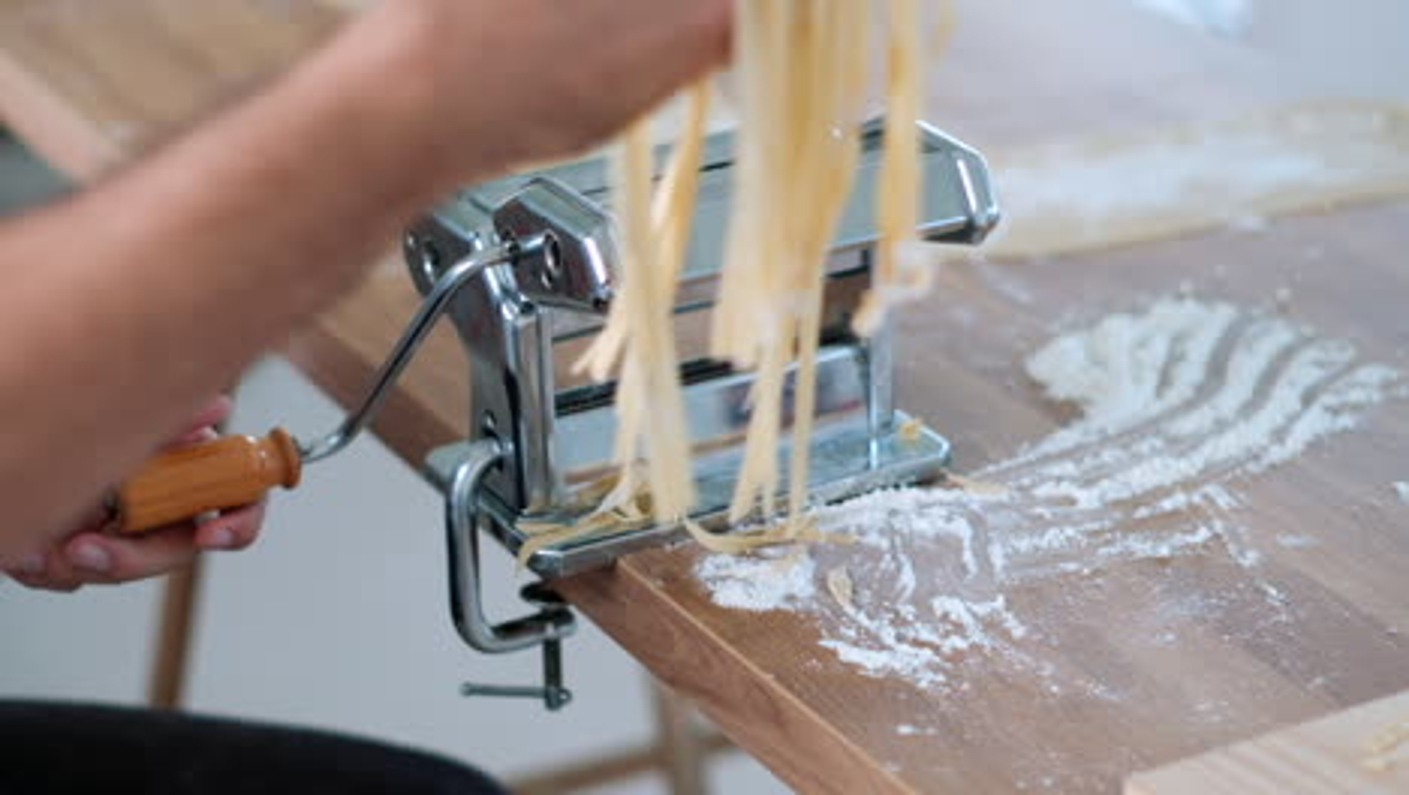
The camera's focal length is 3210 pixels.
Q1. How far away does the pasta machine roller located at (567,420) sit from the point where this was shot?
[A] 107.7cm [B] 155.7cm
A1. A

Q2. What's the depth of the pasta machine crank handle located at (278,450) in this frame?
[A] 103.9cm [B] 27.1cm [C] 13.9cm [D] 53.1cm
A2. A

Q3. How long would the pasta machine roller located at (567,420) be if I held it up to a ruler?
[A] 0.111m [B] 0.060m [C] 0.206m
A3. C

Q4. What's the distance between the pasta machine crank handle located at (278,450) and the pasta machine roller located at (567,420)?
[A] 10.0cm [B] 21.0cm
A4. A

